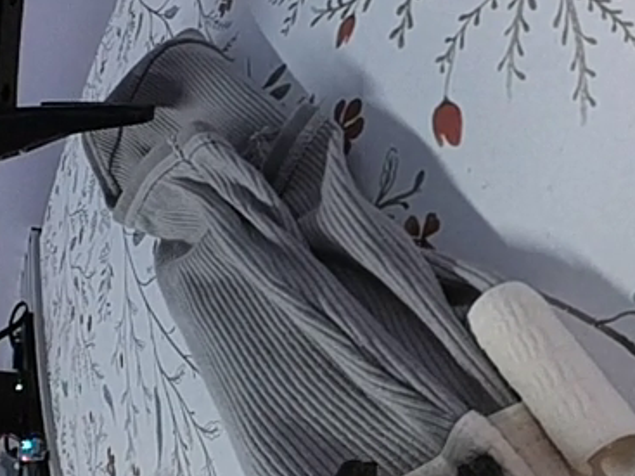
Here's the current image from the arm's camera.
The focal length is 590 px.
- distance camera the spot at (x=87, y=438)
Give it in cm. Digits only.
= 35.4
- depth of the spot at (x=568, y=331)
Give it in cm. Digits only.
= 9.6
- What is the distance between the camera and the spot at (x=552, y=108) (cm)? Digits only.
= 10.4
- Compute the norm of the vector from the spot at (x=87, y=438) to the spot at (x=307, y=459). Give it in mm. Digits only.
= 293
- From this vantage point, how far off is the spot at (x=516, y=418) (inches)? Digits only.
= 3.6
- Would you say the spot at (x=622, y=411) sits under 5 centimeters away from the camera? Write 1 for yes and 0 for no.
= 0
